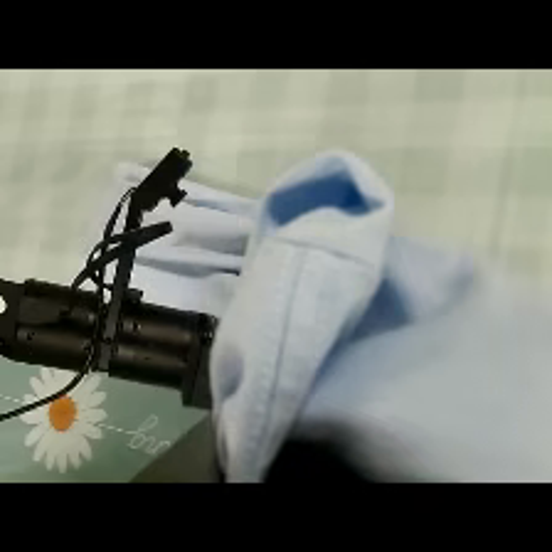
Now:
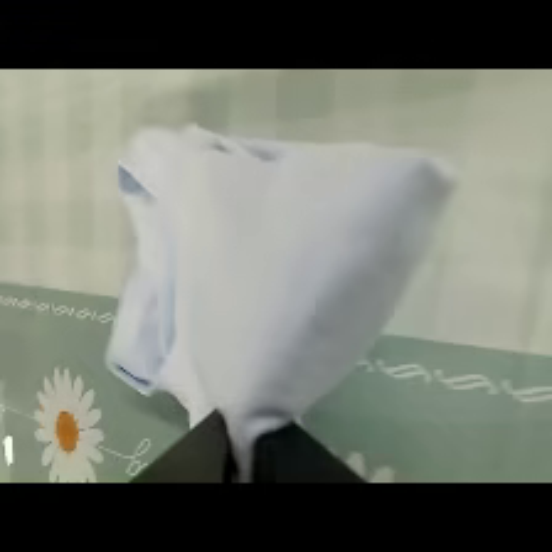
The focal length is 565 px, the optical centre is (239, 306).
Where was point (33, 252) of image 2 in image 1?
[53, 254]
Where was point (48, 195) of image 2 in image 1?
[82, 209]
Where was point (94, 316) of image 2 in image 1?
hidden
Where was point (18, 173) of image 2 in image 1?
[51, 187]
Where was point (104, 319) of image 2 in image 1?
hidden
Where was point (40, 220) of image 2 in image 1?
[69, 228]
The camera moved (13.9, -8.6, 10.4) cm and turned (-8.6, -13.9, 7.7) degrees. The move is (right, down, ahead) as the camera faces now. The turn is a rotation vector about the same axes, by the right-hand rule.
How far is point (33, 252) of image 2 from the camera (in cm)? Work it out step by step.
Match in image 1: (53, 254)
Lens distortion: small
With the camera's turn undone = (53, 254) rotated by (8.6, 13.9, -7.7) degrees = (183, 187)
Disparity in x = 183 − 33 = 150 px
Pixels from centre = 183 − 239 = -56 px
Depth = (focal length × move right − pixels from centre × move ahead) / disparity = (565 × 13.9 − (-56) × 10.4) / 150 = (7853.5 − (-582.4)) / 150 = 8435.9 / 150 = 56.2 cm
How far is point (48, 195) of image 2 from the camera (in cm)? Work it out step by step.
Match in image 1: (82, 209)
Lens distortion: small
With the camera's turn undone = (82, 209) rotated by (8.6, 13.9, -7.7) degrees = (203, 137)
Disparity in x = 203 − 48 = 155 px
Pixels from centre = 203 − 239 = -36 px
Depth = (focal length × move right − pixels from centre × move ahead) / disparity = (565 × 13.9 − (-36) × 10.4) / 155 = (7853.5 − (-374.4)) / 155 = 8227.9 / 155 = 53.1 cm
